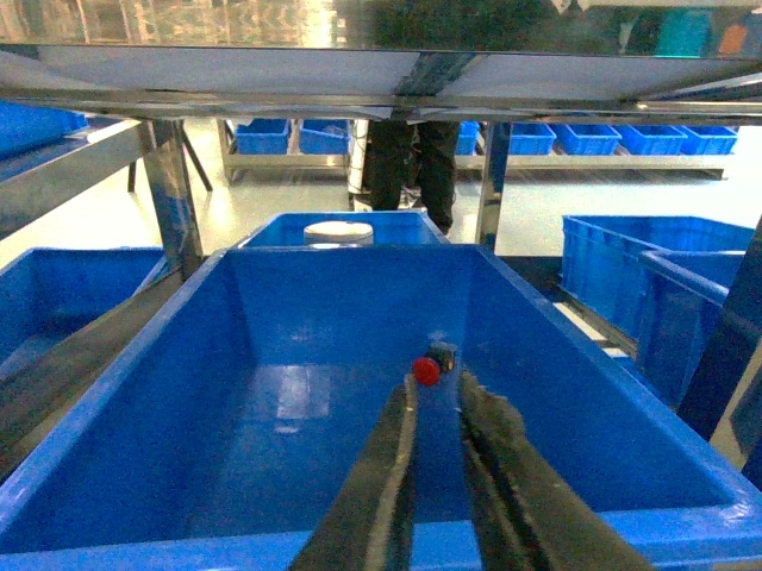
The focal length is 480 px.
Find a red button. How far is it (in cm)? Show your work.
Location: (428, 370)
Edge pixels: (415, 360), (437, 382)
Apparent span = √((437 − 415)² + (382 − 360)²) = 31 px
Actual span ≈ 4.0 cm
Distance = focal length × actual span / apparent span = 480 × 4.0 / 31 = 61.9 cm
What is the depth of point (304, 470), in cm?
48.5
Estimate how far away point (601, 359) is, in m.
0.34
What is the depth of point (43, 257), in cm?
113.8
